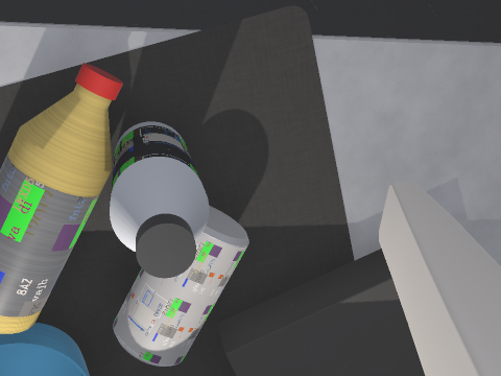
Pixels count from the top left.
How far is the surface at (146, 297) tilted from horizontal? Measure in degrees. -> 51
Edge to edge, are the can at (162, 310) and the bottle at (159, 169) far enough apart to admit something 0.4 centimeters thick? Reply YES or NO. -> YES
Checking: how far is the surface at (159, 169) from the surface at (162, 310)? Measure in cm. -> 14.4
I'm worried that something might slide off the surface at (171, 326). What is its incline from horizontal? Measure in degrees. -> 0
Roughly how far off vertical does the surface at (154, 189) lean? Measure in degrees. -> 25
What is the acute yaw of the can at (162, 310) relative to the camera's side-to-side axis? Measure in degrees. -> 61
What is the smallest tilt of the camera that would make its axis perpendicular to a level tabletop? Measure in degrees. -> 23
